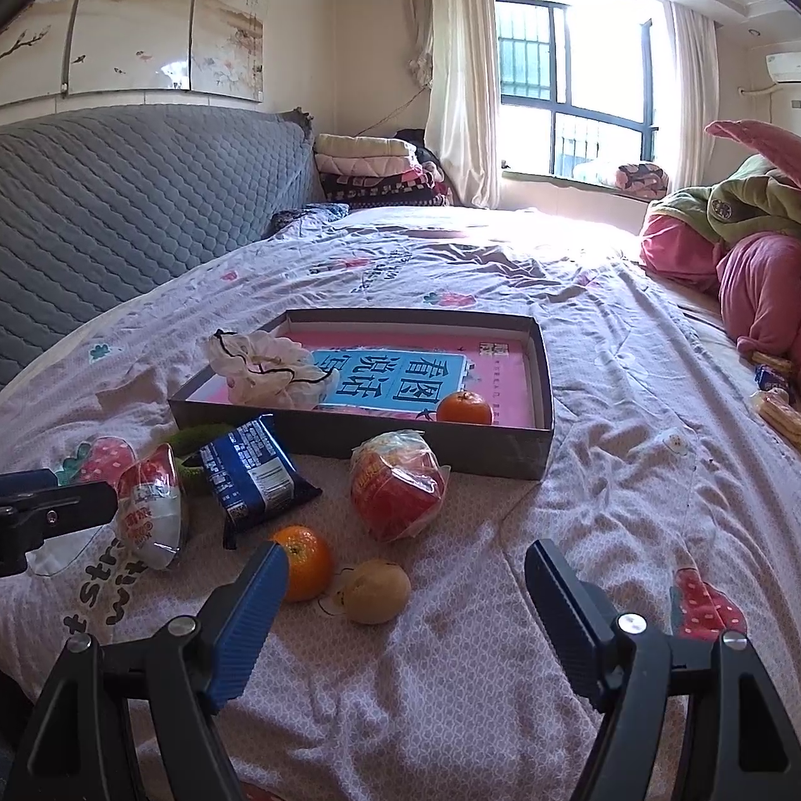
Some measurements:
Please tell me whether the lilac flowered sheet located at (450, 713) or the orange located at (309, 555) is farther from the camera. the orange
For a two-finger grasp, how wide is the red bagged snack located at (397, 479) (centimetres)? 4.6 centimetres
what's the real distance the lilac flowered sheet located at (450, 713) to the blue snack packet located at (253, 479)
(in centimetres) 16.2 centimetres
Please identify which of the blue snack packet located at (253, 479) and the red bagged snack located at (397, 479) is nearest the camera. the red bagged snack
